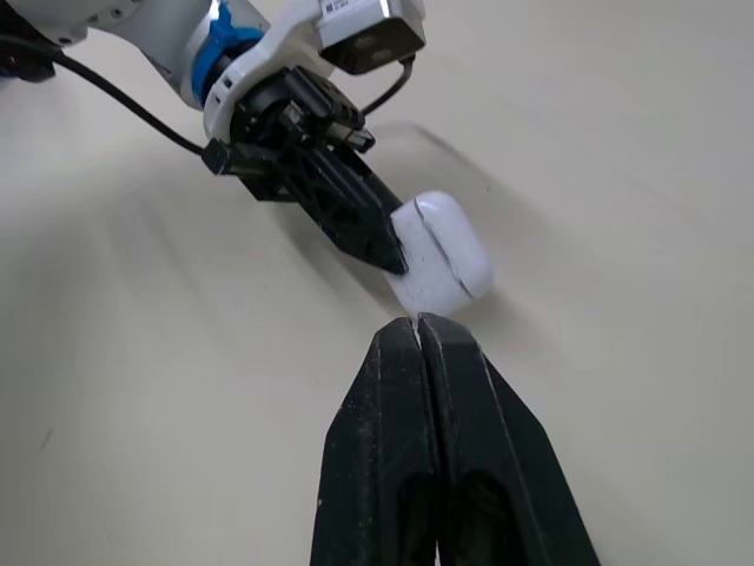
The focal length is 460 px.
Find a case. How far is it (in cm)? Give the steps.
Location: (443, 257)
Endpoints: (402, 205), (460, 308)
Apparent size = √((460 - 402)² + (308 - 205)²) = 118 px
Real size ≈ 5.0 cm
Depth = focal length × real size / apparent size = 460 × 5.0 / 118 = 19.5 cm
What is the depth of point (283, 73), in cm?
19.8
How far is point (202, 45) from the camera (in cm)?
22.2
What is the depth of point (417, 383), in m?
0.07
